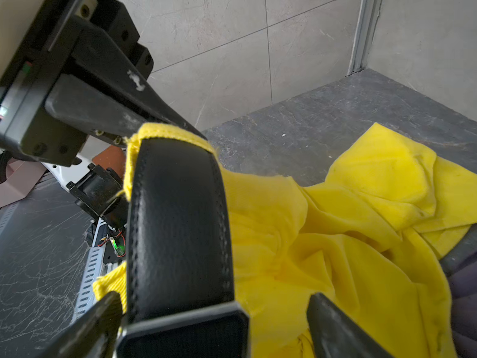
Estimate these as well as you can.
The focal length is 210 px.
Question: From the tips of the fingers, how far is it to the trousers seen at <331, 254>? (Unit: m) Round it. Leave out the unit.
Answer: 0.22

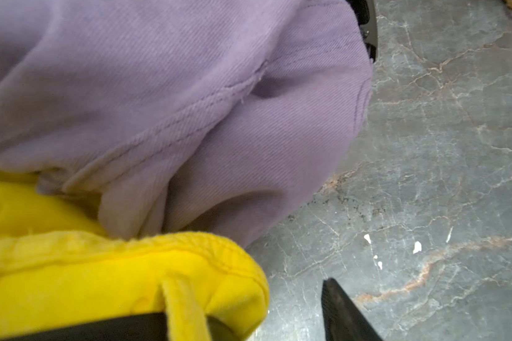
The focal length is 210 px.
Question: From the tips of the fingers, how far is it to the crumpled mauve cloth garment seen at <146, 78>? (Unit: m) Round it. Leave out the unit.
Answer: 0.10

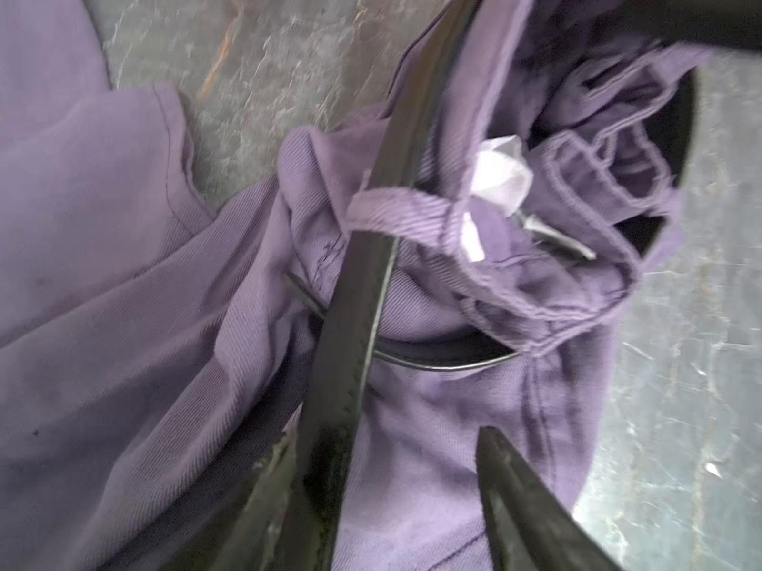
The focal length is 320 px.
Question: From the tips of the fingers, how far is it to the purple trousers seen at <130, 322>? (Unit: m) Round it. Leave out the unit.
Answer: 0.16

